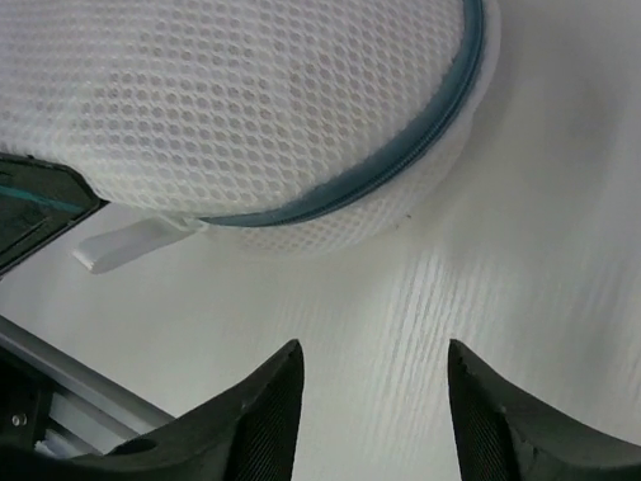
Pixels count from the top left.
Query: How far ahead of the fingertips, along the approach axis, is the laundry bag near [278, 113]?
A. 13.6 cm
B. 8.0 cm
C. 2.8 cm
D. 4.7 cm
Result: D. 4.7 cm
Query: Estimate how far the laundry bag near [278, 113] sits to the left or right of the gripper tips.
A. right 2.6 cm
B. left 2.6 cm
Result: B. left 2.6 cm
